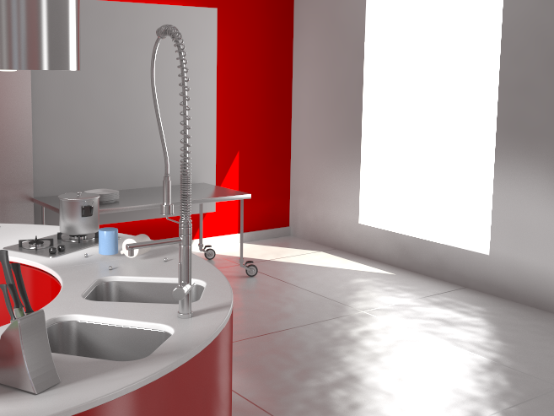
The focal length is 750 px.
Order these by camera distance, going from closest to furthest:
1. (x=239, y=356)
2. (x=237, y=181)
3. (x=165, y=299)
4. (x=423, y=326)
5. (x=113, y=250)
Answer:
(x=165, y=299), (x=113, y=250), (x=239, y=356), (x=423, y=326), (x=237, y=181)

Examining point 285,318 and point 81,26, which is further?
point 81,26

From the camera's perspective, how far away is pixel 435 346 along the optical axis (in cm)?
470

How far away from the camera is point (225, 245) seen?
7197mm

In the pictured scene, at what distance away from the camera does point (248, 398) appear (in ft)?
12.7

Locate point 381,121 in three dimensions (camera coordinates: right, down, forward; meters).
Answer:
(0.95, -0.79, 6.85)

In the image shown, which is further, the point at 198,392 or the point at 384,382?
the point at 384,382

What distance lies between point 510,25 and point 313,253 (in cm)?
268

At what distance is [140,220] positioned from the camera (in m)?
6.62

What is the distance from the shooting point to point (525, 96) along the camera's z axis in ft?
17.7

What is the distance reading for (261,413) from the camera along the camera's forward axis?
12.2ft

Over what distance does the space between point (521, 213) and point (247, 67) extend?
2901mm

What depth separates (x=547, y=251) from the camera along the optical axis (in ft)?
17.7

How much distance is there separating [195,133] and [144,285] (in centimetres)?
377

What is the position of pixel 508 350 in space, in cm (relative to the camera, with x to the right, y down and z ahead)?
(139, 86, 467)

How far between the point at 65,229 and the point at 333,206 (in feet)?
13.4

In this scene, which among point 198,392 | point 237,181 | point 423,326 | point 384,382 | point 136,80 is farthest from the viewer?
point 237,181

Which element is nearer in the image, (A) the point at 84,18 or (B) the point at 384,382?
(B) the point at 384,382

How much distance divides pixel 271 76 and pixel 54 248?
4476 millimetres

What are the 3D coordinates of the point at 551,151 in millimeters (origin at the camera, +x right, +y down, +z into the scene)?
(1894, -394, 5278)

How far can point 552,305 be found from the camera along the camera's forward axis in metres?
5.41

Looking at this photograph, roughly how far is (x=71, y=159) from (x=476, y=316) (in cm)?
324

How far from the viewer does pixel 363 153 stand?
22.2 feet
